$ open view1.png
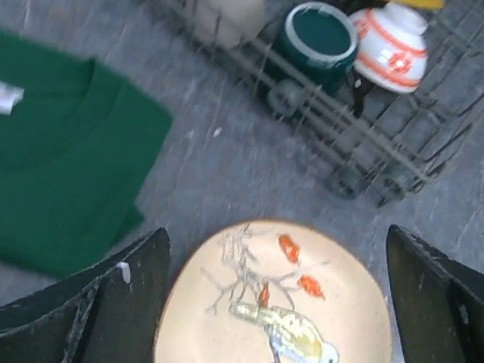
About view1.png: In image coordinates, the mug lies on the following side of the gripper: right.
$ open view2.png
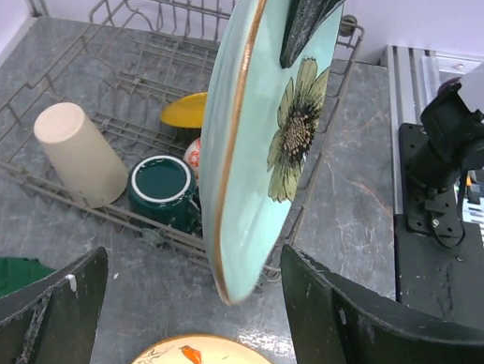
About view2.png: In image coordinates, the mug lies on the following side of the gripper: left.
